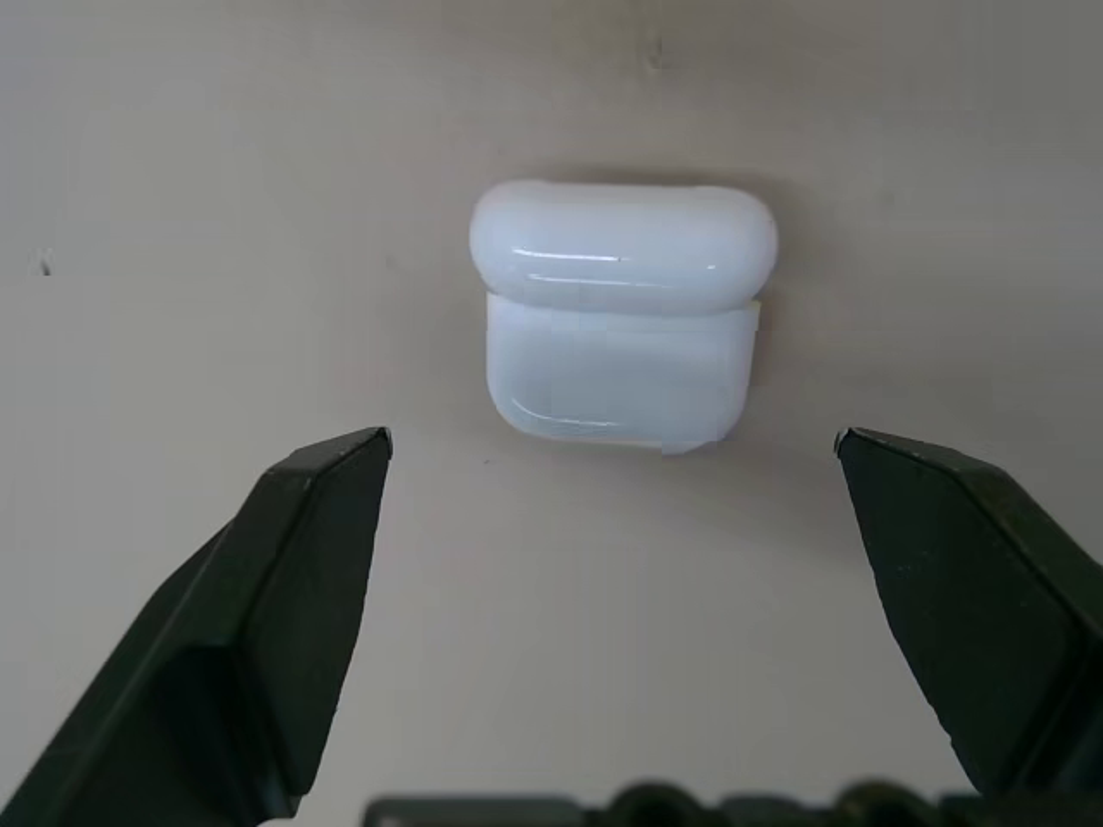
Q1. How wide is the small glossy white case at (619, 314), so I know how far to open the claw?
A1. 4.5 centimetres

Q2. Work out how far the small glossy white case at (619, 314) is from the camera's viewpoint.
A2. 11.1 centimetres

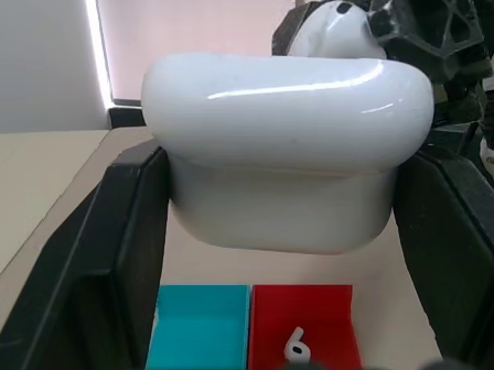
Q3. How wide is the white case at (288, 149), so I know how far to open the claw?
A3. 4.6 centimetres

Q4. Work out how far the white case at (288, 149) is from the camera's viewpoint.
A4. 7.8 centimetres

